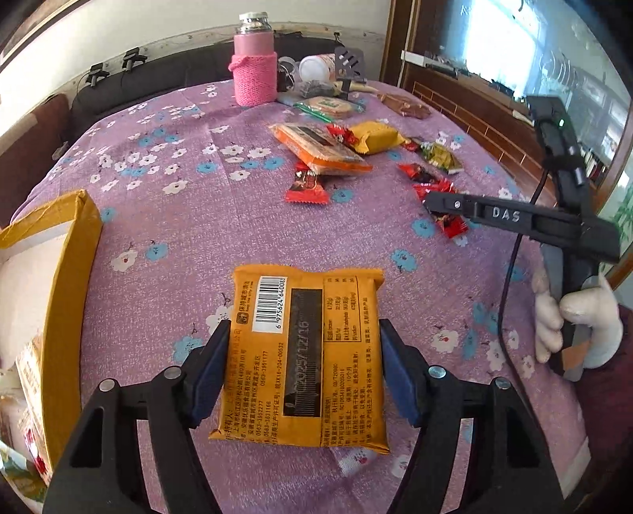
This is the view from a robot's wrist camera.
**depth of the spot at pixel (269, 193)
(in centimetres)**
around 21.9 centimetres

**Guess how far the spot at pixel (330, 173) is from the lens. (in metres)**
around 0.226 metres

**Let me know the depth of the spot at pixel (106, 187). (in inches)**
around 8.4 inches

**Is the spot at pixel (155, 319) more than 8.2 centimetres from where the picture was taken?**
yes

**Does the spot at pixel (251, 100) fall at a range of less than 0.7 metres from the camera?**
yes

